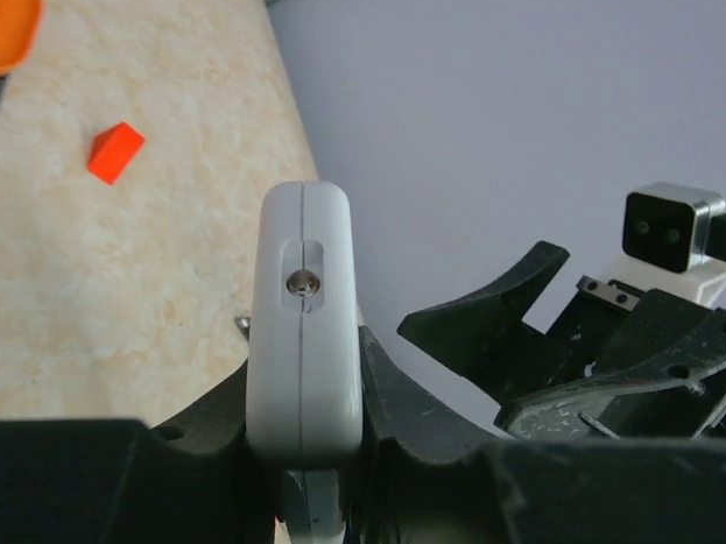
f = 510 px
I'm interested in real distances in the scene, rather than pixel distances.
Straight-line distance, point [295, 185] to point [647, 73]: 768 mm.
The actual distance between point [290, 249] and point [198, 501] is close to 45 mm.
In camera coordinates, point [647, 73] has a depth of 703 mm.
